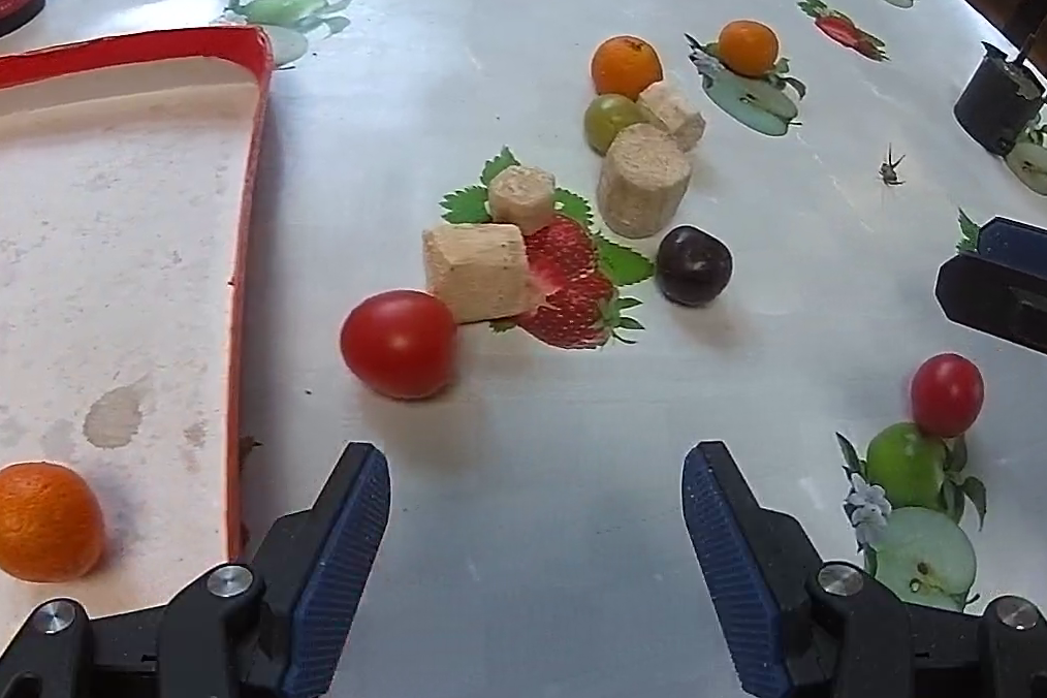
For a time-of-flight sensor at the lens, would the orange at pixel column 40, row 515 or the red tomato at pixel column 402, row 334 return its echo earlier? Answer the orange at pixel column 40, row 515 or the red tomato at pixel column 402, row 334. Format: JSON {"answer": "the orange"}
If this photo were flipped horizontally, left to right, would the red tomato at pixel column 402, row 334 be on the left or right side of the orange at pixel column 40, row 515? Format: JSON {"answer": "left"}
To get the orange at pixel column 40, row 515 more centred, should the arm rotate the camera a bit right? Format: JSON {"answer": "no"}
